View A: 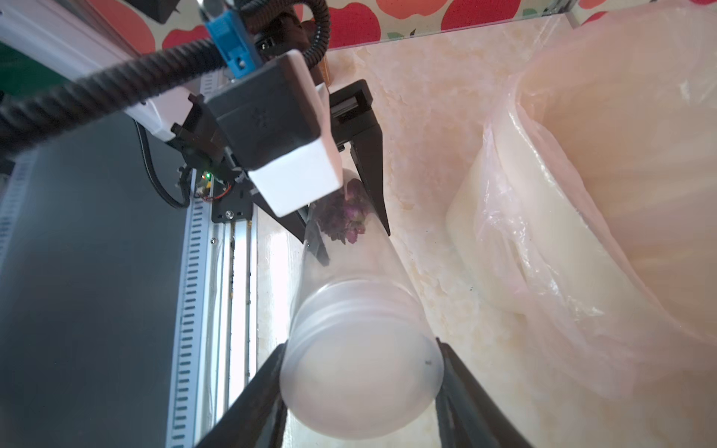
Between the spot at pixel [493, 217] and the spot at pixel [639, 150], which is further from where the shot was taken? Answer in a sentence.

Seen from the camera, of the spot at pixel [639, 150] and the spot at pixel [493, 217] the further one is the spot at pixel [639, 150].

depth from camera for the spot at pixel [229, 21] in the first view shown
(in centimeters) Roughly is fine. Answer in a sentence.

The spot at pixel [229, 21] in the first view shown lies at roughly 8 cm from the camera.

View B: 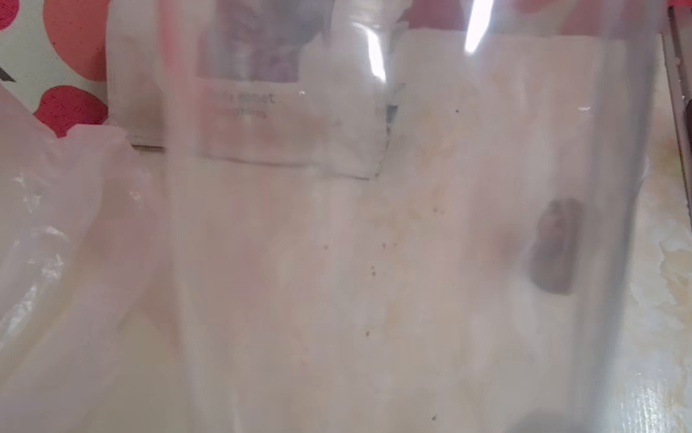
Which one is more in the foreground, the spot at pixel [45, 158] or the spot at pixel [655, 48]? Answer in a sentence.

Of the spot at pixel [45, 158] and the spot at pixel [655, 48], the shallower in depth is the spot at pixel [45, 158].

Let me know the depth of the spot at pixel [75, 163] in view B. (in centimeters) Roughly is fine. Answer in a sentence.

From where the picture was taken, the spot at pixel [75, 163] in view B is about 19 cm away.

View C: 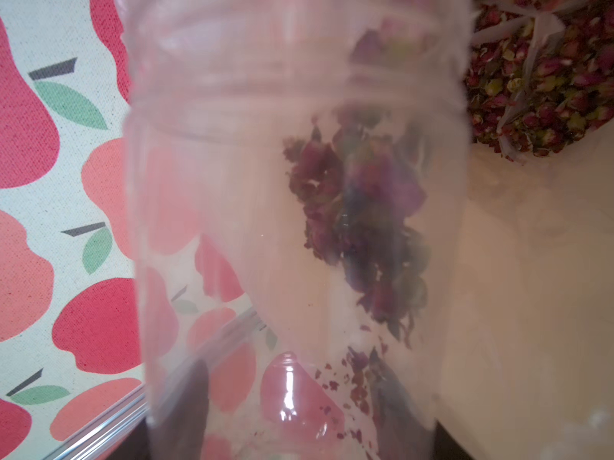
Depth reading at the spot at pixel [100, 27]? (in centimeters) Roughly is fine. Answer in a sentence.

Relative to the camera, the spot at pixel [100, 27] sits at a depth of 26 cm.

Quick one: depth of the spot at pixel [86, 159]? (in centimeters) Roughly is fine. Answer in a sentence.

The range from the camera to the spot at pixel [86, 159] is 30 cm.

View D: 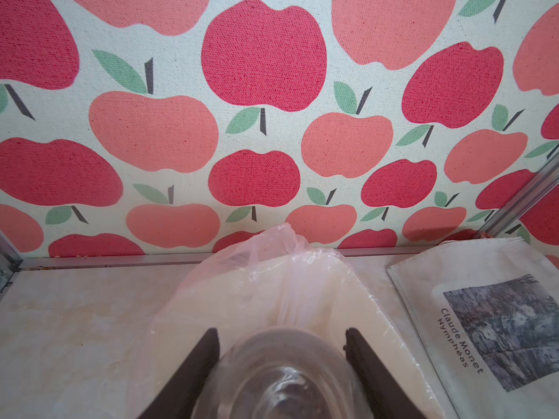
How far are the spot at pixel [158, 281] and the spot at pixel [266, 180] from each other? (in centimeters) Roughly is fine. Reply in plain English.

Straight-line distance, the spot at pixel [158, 281] to the spot at pixel [266, 180]: 30 cm.

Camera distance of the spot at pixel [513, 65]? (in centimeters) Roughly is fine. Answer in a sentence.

The depth at the spot at pixel [513, 65] is 40 cm.

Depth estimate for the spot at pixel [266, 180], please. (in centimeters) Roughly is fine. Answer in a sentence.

The image puts the spot at pixel [266, 180] at a depth of 48 cm.

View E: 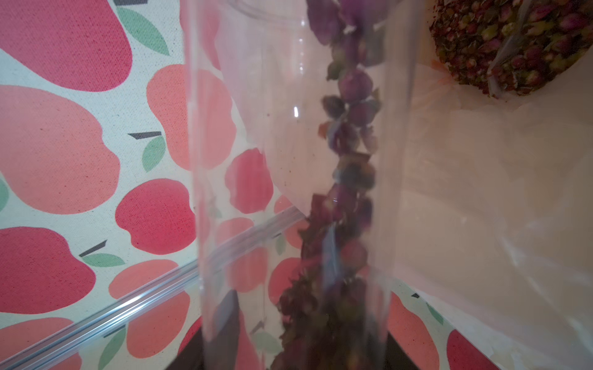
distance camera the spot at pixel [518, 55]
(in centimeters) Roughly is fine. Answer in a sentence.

The estimated depth of the spot at pixel [518, 55] from the camera is 19 cm.

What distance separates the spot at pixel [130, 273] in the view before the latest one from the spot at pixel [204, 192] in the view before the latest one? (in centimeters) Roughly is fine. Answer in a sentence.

From the spot at pixel [130, 273] in the view before the latest one to the spot at pixel [204, 192] in the view before the latest one it is 23 cm.

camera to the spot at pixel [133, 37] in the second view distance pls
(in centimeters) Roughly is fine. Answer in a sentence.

The image puts the spot at pixel [133, 37] in the second view at a depth of 56 cm.

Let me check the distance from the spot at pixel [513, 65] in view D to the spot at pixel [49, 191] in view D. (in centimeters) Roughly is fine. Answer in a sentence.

A straight line from the spot at pixel [513, 65] in view D to the spot at pixel [49, 191] in view D would be 85 cm long.

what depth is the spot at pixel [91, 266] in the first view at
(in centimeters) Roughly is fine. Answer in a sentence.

The z-distance from the camera to the spot at pixel [91, 266] in the first view is 45 cm.

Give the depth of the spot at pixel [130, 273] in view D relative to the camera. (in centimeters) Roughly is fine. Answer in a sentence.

Along the camera's viewing axis, the spot at pixel [130, 273] in view D is 50 cm out.

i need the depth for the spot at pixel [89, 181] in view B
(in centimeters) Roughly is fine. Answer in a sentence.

The depth at the spot at pixel [89, 181] in view B is 19 cm.

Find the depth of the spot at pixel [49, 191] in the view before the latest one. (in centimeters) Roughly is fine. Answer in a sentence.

The distance between the lens and the spot at pixel [49, 191] in the view before the latest one is 42 cm.

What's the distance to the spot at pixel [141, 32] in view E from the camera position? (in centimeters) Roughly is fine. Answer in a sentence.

The distance between the camera and the spot at pixel [141, 32] in view E comes out to 29 cm.

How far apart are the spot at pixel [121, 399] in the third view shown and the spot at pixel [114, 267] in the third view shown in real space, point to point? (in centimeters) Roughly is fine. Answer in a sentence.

A straight line from the spot at pixel [121, 399] in the third view shown to the spot at pixel [114, 267] in the third view shown would be 26 cm long.

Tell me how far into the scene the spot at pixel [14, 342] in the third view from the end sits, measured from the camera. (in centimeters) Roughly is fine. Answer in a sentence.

Measured from the camera, the spot at pixel [14, 342] in the third view from the end is 31 cm away.

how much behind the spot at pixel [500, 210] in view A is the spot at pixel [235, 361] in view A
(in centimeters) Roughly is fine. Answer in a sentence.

The extra depth of the spot at pixel [235, 361] in view A over the spot at pixel [500, 210] in view A is 19 cm.

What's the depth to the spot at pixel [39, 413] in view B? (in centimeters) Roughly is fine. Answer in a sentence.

Measured from the camera, the spot at pixel [39, 413] in view B is 14 cm away.

